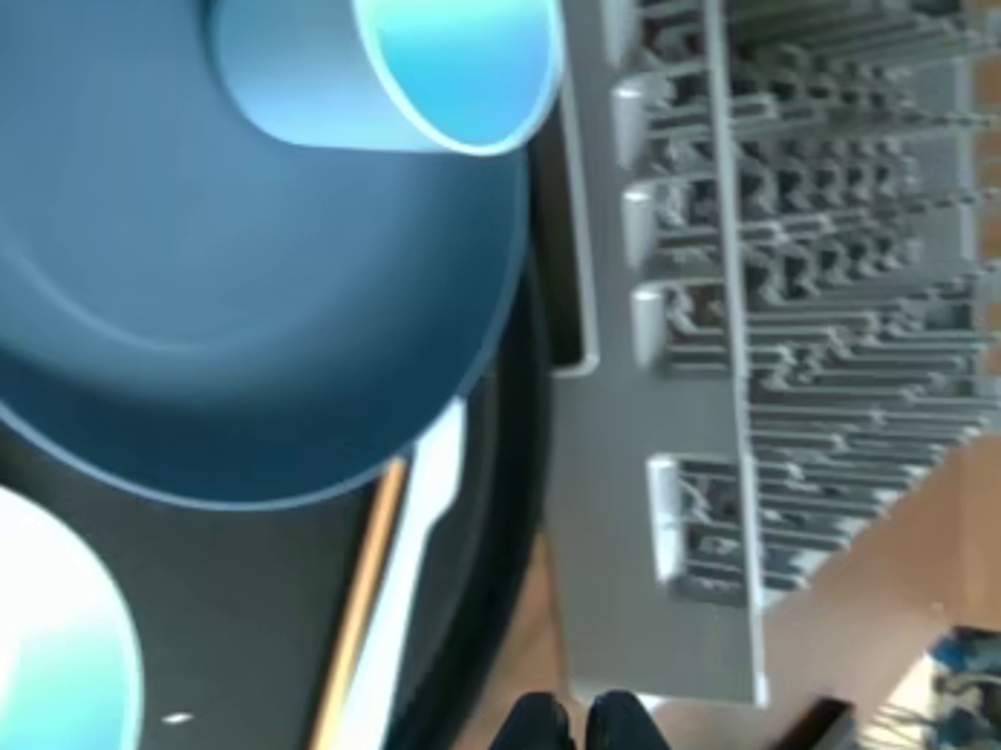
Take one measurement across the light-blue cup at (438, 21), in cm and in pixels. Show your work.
True size: about 10.2 cm
Endpoints: (212, 21), (561, 21)
Size in the image = 561 - 212 = 349 px
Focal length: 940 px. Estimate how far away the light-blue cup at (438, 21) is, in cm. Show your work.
Depth = focal length * true size / size in the image = 940 * 10.2 / 349 = 27.5 cm
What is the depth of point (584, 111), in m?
0.371
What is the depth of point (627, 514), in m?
0.403
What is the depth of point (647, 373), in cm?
38.3
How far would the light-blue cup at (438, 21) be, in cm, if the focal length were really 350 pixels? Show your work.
Depth = focal length * true size / size in the image = 350 * 10.2 / 349 = 10.2 cm
